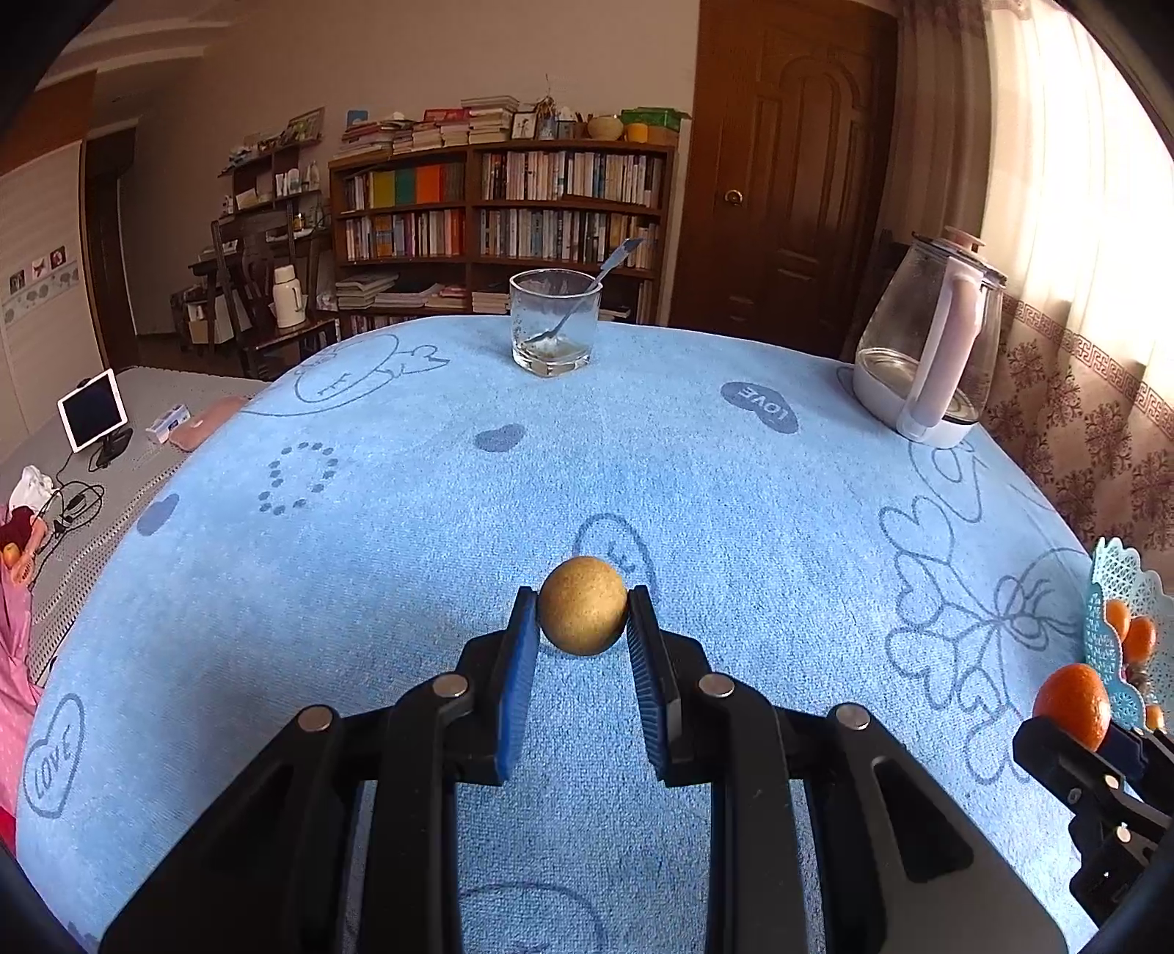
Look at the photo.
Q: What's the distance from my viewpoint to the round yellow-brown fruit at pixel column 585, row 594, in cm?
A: Roughly 11.0 centimetres from the viewpoint.
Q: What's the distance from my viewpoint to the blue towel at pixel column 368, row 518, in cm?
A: Roughly 21.5 centimetres from the viewpoint.
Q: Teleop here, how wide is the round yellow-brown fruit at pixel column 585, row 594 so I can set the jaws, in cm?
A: The round yellow-brown fruit at pixel column 585, row 594: about 2.3 centimetres.
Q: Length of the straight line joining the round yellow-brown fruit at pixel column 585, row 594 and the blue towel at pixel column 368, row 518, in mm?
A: The distance is about 153 millimetres.
